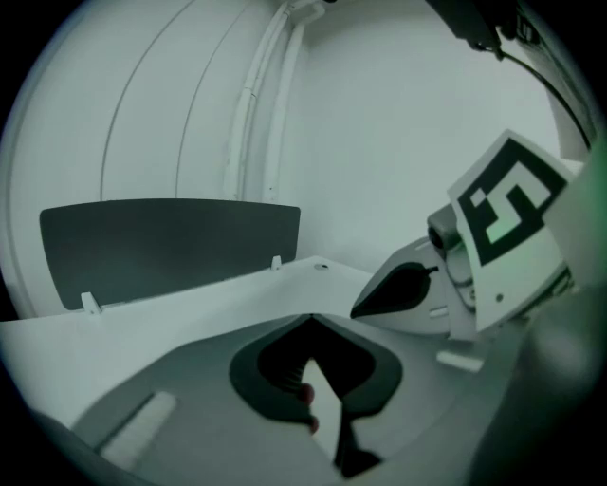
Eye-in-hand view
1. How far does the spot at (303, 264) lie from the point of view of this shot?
25.5 inches
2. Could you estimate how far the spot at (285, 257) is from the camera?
23.1 inches
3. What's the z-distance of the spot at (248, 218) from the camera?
16.4 inches
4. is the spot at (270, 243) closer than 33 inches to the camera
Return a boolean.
true
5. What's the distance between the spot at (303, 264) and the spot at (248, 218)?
13.1 inches
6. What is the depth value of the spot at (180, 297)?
11.6 inches
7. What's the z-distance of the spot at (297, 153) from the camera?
30.9 inches
